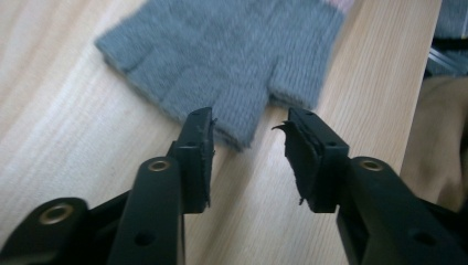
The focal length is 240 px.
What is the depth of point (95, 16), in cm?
14.1
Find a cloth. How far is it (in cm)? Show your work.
Pixel: (220, 54)
Endpoints: (126, 75), (323, 75)
Size in the image = 323 − 126 = 197 px
Physical size ≈ 11.4 cm
Depth = focal length × physical size / size in the image = 240 × 11.4 / 197 = 13.9 cm
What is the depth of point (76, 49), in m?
0.134
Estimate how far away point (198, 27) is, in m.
0.146
